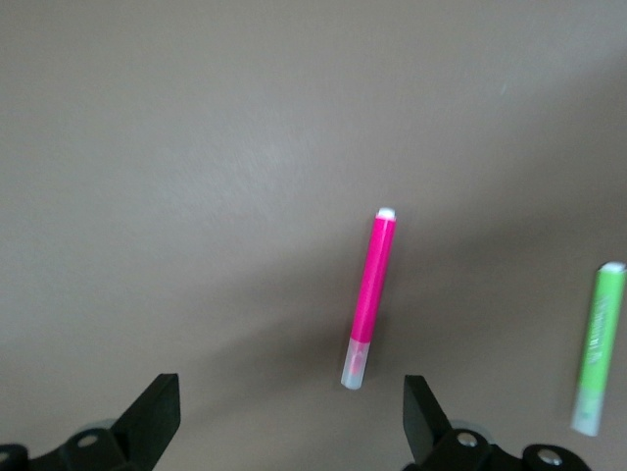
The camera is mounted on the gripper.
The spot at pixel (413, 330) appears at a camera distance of 28.7 centimetres.
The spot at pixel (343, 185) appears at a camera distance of 27.5 centimetres.
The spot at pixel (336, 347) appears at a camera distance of 28.5 centimetres.
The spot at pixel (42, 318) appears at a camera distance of 27.2 centimetres.
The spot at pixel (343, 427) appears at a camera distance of 29.0 centimetres.
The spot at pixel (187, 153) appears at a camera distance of 26.7 centimetres.
